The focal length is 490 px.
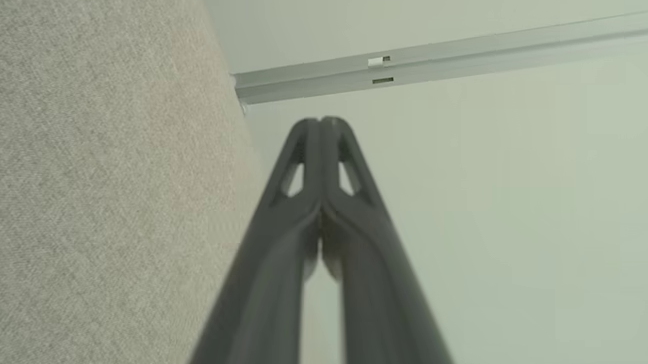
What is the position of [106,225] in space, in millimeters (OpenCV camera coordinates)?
(-102, 20, 230)

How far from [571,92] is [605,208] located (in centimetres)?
29.0

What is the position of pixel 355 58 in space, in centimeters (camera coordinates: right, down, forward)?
(5.2, -19.8, 75.7)

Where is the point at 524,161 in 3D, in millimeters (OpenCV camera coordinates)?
(360, -40, 887)

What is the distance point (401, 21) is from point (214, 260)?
1.661 feet

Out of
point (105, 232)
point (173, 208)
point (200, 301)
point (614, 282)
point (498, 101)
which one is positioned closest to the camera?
point (105, 232)

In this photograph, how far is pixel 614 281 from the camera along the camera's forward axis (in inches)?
43.19

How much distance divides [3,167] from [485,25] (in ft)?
2.233

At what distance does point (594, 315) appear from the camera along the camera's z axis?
3.878ft

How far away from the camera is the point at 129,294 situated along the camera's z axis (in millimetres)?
246

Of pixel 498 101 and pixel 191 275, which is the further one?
pixel 498 101

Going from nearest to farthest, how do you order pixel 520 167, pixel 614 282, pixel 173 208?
pixel 173 208
pixel 520 167
pixel 614 282

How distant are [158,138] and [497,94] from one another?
65.1cm

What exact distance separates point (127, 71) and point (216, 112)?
0.124 m

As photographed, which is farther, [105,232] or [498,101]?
[498,101]

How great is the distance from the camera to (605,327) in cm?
121.0

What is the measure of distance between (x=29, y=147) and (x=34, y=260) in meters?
0.044

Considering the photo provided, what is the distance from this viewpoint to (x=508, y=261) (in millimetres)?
1068

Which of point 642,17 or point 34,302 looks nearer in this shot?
point 34,302

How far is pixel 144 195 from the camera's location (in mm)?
263

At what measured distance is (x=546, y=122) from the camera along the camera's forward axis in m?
0.827

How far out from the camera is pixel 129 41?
25.7cm

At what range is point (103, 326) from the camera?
22.7cm
